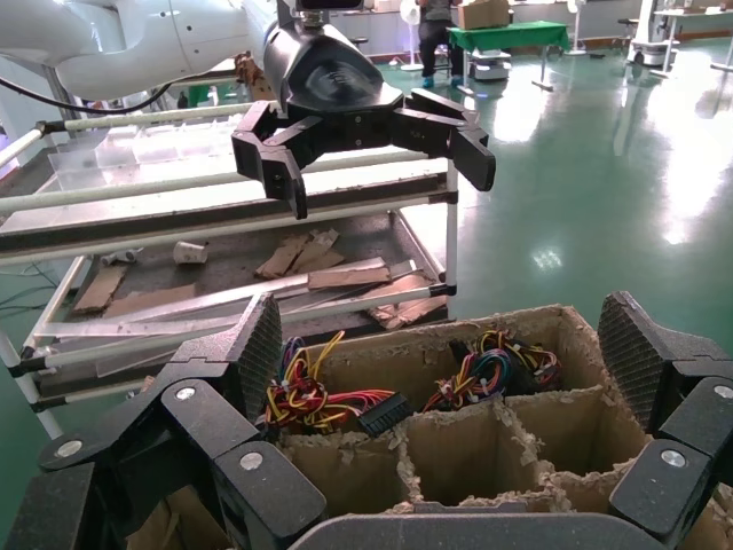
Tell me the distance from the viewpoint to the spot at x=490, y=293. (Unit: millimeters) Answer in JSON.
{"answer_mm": 2236}

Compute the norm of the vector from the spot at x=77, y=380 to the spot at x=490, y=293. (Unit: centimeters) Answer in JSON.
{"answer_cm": 160.2}

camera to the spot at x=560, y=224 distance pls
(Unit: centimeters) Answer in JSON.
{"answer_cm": 275.7}

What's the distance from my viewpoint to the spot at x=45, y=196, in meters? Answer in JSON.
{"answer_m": 1.027}

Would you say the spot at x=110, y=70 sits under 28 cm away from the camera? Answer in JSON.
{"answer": false}

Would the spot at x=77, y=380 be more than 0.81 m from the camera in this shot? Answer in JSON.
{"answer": true}

